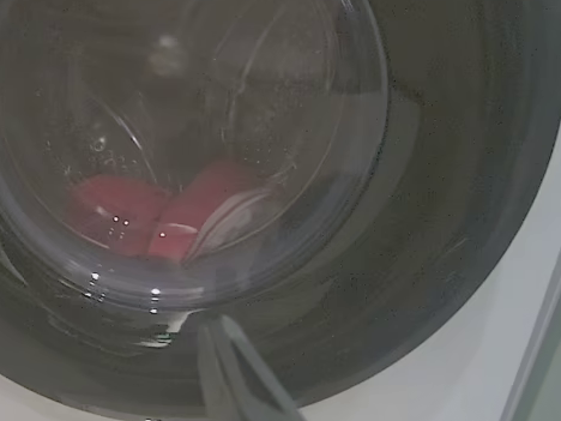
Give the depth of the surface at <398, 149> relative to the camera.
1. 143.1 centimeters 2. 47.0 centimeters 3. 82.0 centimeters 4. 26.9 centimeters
2
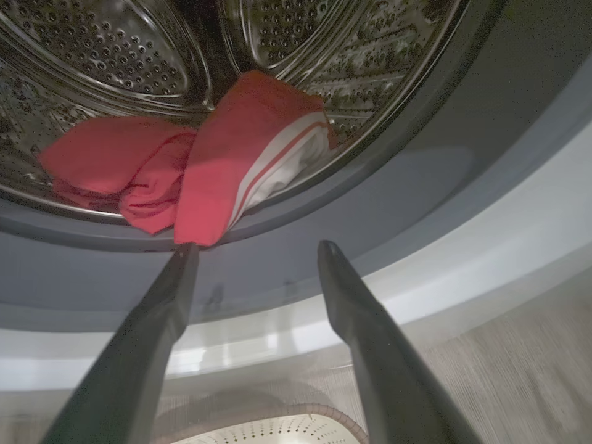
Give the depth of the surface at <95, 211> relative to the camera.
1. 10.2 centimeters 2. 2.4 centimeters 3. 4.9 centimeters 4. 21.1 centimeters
4
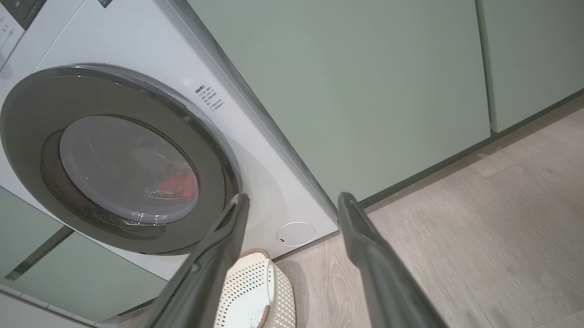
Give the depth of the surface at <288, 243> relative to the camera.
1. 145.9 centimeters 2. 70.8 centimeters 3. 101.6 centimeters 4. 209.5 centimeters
2
